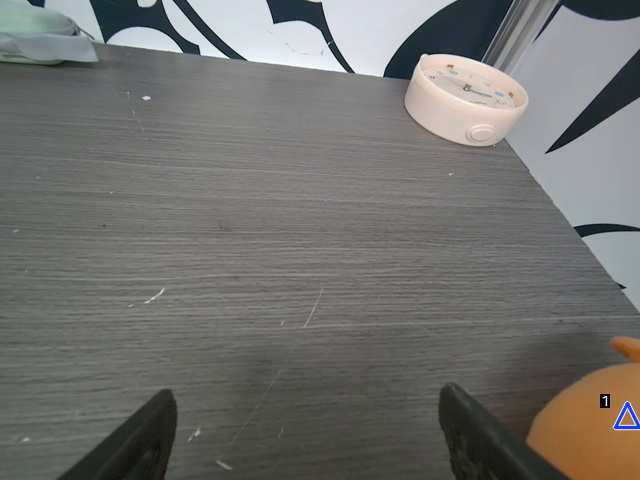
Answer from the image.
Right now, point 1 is 5in from the gripper tips.
